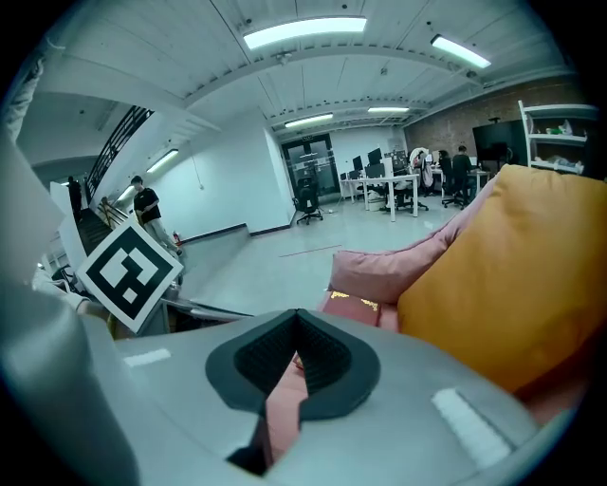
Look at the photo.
camera depth of point (229, 297) (m):
1.38
point (408, 215) camera depth (m):
2.31
camera depth of point (346, 203) (m):
4.43
3D distance between point (229, 297) and point (408, 215) (m):
3.12
